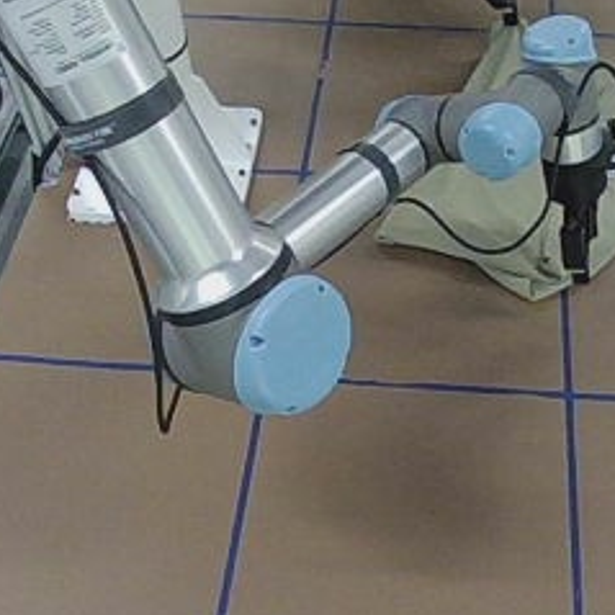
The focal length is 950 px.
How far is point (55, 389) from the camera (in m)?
1.245
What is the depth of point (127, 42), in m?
0.645
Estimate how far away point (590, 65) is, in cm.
99.6
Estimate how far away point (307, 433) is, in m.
1.206
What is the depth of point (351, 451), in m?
1.190
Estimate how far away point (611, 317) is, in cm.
131.8
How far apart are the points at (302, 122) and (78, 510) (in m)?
0.759
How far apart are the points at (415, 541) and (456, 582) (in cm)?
6.9
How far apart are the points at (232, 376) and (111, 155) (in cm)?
19.2
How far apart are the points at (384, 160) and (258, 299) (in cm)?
34.7
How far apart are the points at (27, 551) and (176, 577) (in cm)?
18.2
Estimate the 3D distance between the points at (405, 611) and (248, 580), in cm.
18.4
